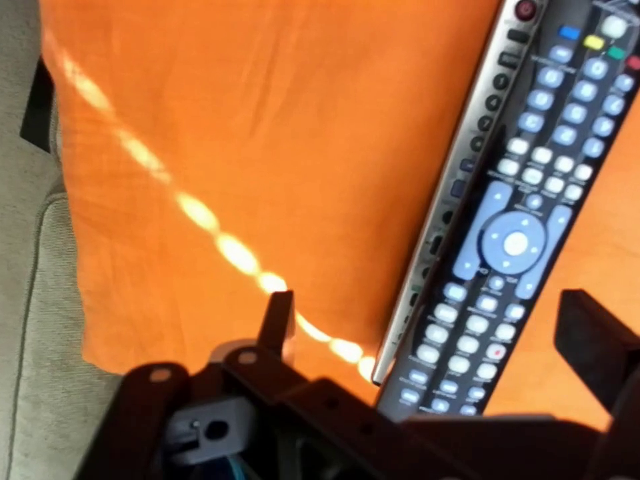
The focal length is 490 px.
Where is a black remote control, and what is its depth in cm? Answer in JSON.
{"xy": [598, 37], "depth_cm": 17.6}
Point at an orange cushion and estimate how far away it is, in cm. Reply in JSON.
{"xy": [261, 112], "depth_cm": 21.7}
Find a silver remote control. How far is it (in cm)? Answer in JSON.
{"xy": [453, 177], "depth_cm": 21.3}
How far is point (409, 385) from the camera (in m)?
0.222
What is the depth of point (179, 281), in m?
0.257
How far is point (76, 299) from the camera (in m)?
0.497
